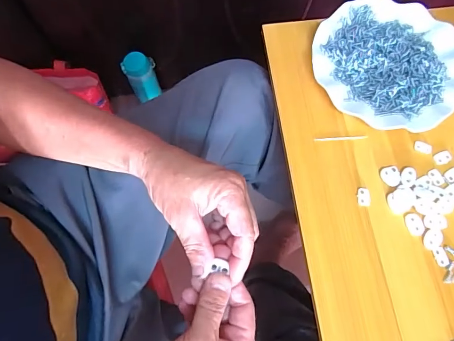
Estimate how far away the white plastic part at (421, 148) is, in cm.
40.5
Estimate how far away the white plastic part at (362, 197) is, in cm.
38.3
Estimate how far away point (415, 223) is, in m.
0.37
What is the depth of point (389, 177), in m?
0.39
